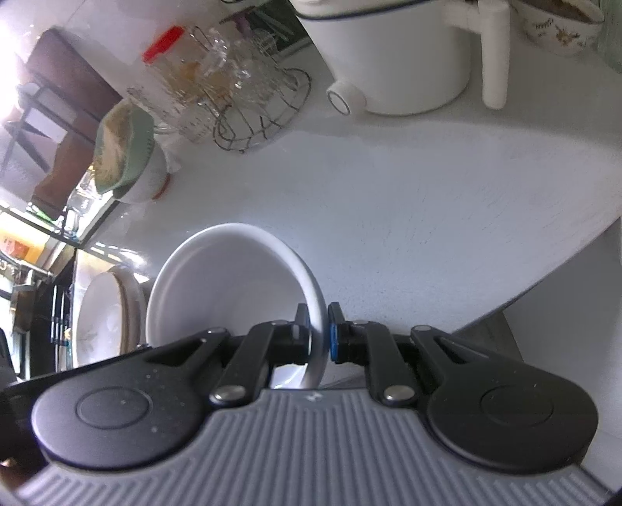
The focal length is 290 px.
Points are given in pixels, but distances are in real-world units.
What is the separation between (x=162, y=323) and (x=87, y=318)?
36.2 cm

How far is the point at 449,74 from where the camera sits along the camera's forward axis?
0.224 meters

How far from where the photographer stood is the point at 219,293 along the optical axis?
0.557 ft

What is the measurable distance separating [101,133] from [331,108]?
386 millimetres

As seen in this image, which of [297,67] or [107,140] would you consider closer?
[107,140]

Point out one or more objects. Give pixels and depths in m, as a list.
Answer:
- single white bowl (229, 288): 0.170 m

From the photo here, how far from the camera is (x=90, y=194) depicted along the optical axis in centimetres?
52.7

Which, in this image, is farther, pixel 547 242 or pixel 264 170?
pixel 264 170

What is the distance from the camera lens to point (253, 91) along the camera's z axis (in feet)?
0.967

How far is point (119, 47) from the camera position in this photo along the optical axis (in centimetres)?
36.8

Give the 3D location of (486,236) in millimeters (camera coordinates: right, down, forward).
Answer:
(139, -2, 204)

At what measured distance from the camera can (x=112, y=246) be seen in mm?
461

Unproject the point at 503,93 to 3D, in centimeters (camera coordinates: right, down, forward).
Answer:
(17.3, -13.4, 19.6)

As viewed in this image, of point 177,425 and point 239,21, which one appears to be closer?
point 177,425

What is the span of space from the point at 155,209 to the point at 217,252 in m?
0.342

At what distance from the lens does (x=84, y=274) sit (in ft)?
1.618

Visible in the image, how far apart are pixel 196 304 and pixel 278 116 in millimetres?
287

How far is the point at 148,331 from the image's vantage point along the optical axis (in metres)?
0.145
